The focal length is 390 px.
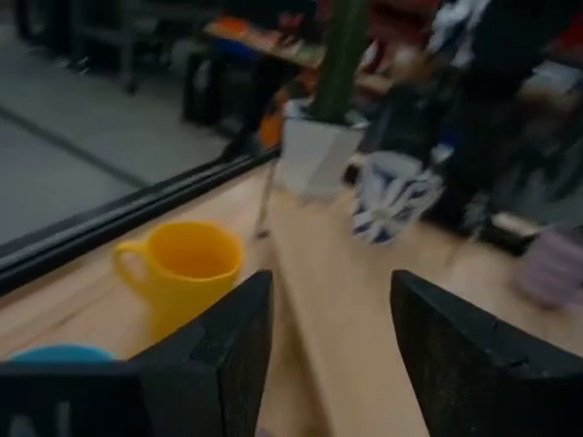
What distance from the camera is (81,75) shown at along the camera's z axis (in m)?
3.922

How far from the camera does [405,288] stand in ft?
0.303

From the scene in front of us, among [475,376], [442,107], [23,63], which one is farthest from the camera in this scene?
[23,63]

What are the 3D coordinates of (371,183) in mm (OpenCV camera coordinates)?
(101, -44, 497)

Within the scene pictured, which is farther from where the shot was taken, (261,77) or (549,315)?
(261,77)

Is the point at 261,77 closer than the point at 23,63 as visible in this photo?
Yes

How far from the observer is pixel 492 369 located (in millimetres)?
59

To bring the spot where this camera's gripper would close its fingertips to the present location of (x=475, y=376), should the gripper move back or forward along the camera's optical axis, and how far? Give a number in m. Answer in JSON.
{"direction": "back", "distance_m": 0.045}

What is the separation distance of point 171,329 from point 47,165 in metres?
2.470

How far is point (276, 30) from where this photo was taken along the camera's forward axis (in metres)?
3.569

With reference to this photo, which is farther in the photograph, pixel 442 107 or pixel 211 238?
pixel 442 107

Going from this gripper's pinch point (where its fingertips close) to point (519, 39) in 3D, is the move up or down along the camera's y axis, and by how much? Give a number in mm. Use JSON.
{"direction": "up", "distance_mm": 174}

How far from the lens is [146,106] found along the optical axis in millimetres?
3632

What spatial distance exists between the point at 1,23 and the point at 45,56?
2.124ft

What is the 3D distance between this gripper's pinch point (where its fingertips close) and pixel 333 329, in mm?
296

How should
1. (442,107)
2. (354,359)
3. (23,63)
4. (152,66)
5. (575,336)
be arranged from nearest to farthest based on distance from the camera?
(354,359) < (442,107) < (575,336) < (23,63) < (152,66)

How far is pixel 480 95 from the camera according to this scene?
0.417 metres

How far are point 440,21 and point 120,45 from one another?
2.895 metres

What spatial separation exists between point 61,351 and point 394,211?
38.0 centimetres

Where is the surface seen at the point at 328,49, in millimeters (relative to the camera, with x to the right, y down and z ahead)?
(61, -279, 647)

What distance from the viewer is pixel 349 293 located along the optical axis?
44.5cm

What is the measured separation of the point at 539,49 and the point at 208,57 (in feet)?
11.060

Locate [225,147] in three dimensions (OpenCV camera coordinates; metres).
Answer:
(-0.549, -0.591, 3.300)

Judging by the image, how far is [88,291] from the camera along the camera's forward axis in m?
0.405

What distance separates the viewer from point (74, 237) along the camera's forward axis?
17.50 inches

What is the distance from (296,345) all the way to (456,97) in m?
0.324

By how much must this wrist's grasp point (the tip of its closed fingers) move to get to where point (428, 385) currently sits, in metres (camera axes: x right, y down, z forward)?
(0.016, 0.015, -0.028)
